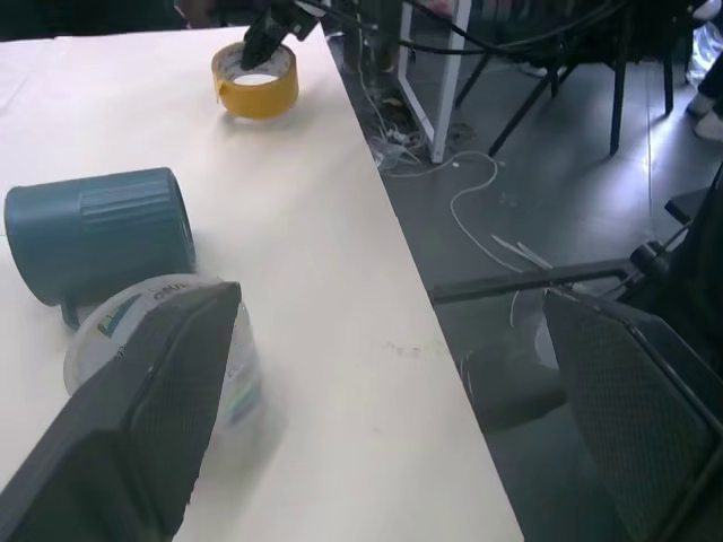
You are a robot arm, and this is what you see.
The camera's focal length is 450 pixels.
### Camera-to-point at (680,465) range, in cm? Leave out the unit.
6.1

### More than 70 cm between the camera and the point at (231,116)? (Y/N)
N

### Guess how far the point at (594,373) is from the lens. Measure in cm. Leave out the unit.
8.2

